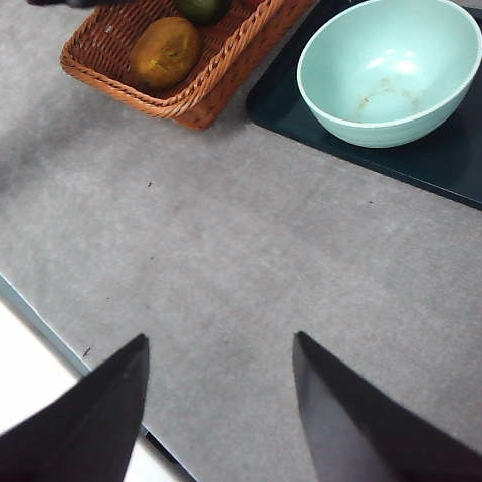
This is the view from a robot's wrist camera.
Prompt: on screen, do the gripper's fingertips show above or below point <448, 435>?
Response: above

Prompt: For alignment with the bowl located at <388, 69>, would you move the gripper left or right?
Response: right

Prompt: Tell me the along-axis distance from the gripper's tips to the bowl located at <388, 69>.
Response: 285 mm

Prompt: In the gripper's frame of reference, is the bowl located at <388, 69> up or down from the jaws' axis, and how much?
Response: up by 67 mm

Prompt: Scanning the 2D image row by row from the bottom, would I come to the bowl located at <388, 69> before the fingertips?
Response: no

